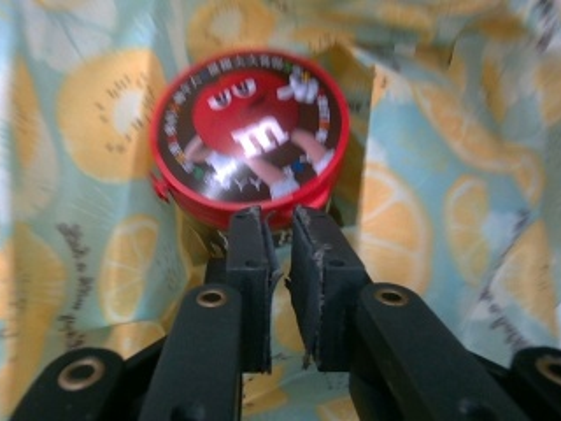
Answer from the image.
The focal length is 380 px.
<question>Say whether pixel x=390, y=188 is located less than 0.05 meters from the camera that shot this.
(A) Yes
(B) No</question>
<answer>(B)</answer>
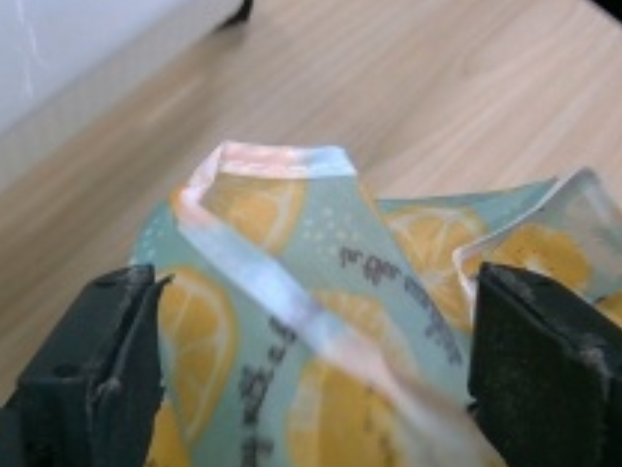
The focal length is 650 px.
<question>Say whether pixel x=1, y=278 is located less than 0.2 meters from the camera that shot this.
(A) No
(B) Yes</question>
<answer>(A)</answer>
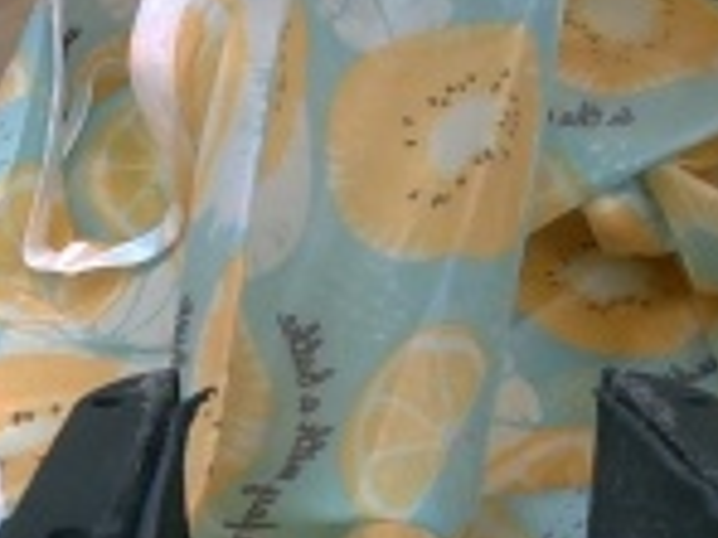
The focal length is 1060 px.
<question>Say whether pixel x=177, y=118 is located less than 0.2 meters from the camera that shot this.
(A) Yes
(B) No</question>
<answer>(A)</answer>
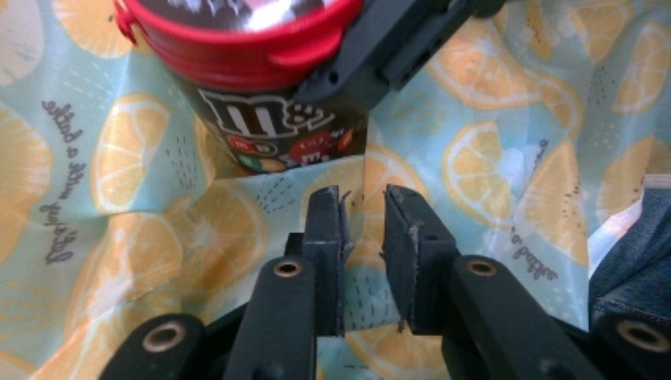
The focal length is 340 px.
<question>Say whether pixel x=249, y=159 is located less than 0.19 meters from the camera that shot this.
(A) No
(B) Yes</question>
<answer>(B)</answer>
